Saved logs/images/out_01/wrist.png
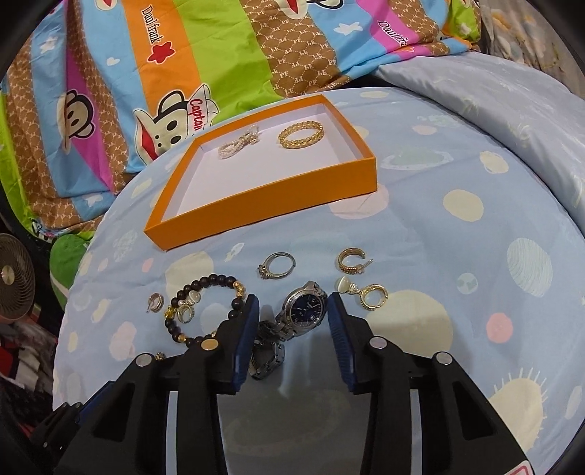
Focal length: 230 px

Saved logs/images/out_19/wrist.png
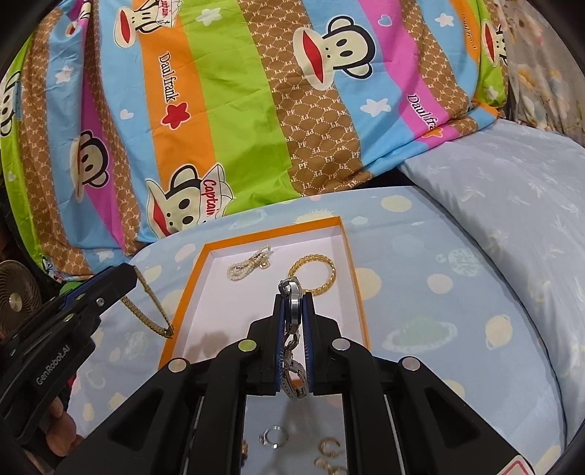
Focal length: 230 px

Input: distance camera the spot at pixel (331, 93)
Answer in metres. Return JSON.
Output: {"result_m": 0.403}
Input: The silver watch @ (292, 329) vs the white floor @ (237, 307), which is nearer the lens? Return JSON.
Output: {"result": "silver watch"}
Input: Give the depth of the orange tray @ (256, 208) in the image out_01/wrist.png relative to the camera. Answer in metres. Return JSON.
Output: {"result_m": 0.171}
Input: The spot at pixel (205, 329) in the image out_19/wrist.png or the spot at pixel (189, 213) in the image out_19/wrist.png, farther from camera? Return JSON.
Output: {"result": "spot at pixel (189, 213) in the image out_19/wrist.png"}
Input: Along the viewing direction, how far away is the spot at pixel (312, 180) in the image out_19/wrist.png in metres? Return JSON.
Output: {"result_m": 0.414}
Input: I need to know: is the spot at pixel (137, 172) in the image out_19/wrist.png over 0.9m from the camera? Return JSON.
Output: {"result": false}
